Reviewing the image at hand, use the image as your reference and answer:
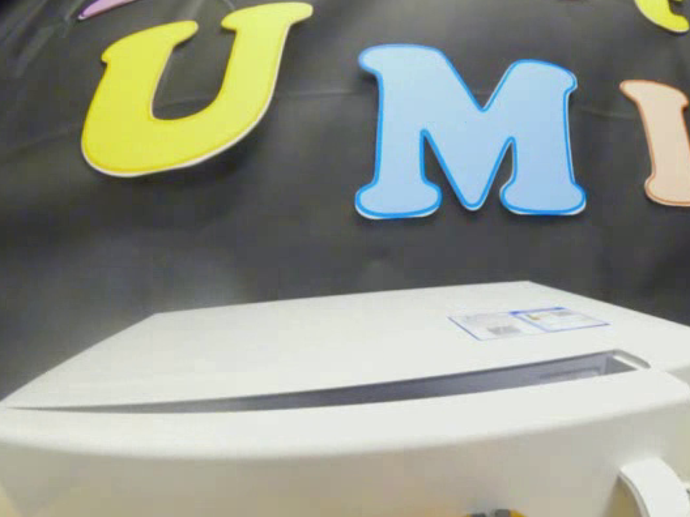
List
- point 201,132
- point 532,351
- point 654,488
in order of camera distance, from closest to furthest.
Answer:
1. point 654,488
2. point 532,351
3. point 201,132

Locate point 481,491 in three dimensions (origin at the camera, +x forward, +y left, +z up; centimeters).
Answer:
(11.6, -4.2, -9.0)

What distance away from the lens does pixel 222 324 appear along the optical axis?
31.9cm

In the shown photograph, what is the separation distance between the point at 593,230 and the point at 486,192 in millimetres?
187

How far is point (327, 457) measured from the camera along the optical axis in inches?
4.64

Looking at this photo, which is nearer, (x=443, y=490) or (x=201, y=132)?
(x=443, y=490)

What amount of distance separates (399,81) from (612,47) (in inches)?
17.74

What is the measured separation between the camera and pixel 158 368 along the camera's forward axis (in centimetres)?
21.4

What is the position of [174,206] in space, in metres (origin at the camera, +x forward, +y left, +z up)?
(0.535, 0.236, 0.085)

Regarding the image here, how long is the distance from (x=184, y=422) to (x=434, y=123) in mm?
543

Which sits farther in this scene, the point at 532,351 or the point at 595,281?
the point at 595,281

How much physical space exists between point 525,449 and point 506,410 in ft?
0.056

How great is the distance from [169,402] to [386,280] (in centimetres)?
40.6

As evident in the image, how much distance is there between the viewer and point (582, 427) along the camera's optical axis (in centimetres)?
11.4

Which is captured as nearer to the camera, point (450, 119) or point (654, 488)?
point (654, 488)

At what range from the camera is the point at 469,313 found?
0.273 meters

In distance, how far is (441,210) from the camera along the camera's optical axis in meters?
0.556

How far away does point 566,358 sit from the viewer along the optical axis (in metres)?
0.168

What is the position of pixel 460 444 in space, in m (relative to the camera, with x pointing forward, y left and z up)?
(0.116, -0.034, -0.067)

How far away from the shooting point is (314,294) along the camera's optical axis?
0.541 metres

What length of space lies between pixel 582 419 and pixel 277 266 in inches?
18.14

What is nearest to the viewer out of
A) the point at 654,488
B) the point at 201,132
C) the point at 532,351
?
the point at 654,488

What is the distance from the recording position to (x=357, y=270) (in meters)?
0.545
